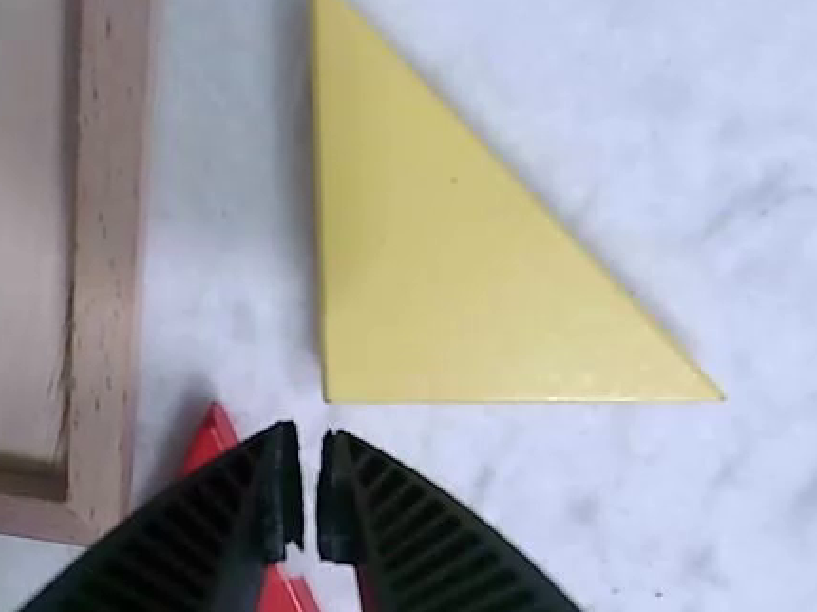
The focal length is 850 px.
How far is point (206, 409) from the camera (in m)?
0.161
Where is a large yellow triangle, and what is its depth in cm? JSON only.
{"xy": [456, 297], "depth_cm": 14.1}
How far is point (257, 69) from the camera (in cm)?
13.7
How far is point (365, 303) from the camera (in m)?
0.142
